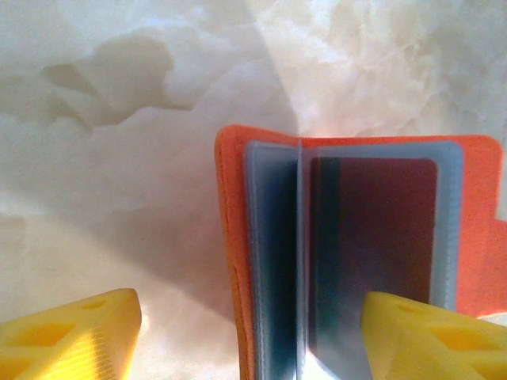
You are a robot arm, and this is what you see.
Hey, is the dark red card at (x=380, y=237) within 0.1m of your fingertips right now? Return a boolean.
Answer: true
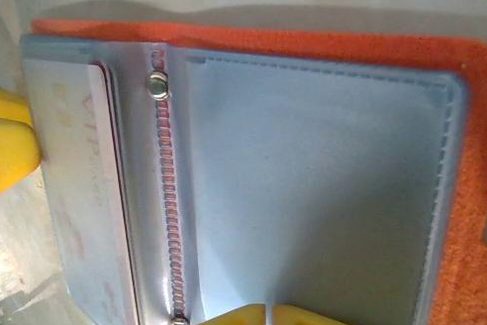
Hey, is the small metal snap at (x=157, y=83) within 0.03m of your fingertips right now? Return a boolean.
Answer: false
